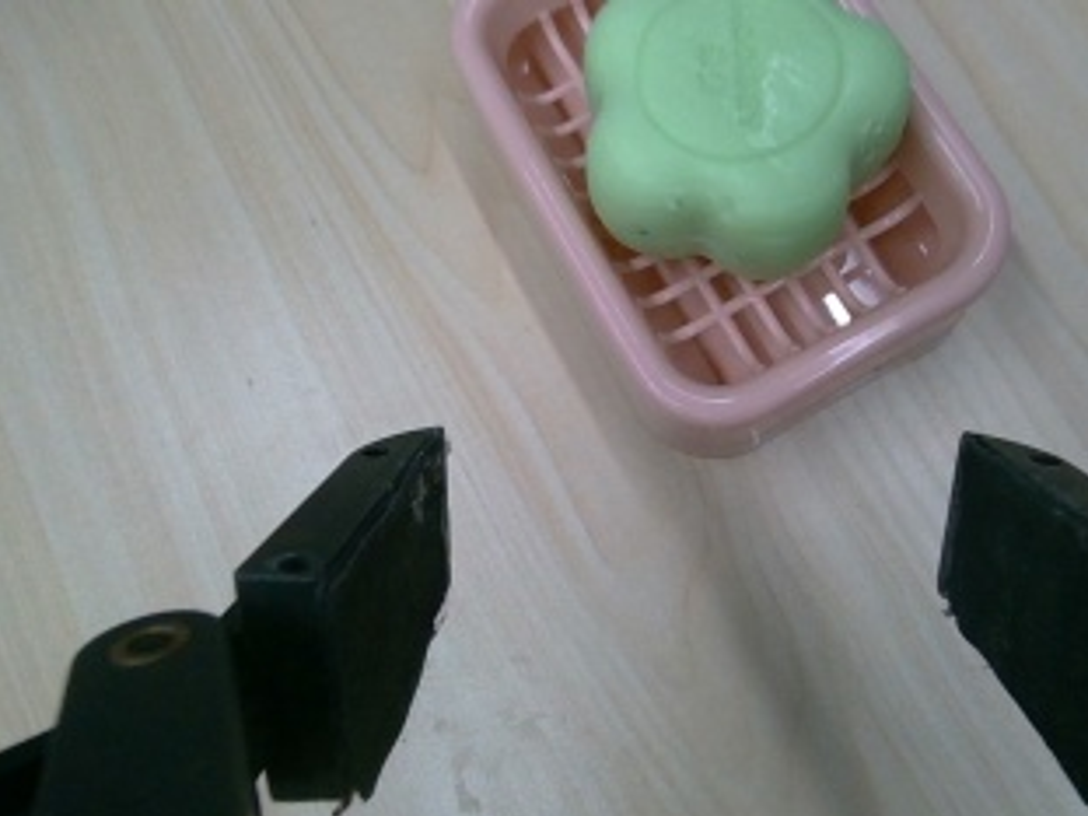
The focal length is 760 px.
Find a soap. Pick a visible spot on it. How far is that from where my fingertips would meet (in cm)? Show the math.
Where the fingertips would meet: at (680, 478), depth ≈ 11.2 cm
Soap: at (739, 117), depth ≈ 13.7 cm
Ahead = object depth - fingertip depth = 13.7 - 11.2 = 2.5 cm
Right of the fingertips ≈ 1.3 cm
Down from the fingertips ≈ -6.3 cm
Straight-line distance = √(ahead² + right² + down²) = √(2.5² + 1.3² + (-6.3)²) = 6.9 cm
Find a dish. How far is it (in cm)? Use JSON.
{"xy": [757, 400], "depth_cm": 14.7}
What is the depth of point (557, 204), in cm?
15.8
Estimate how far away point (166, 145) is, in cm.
21.0
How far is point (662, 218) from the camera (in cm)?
14.3
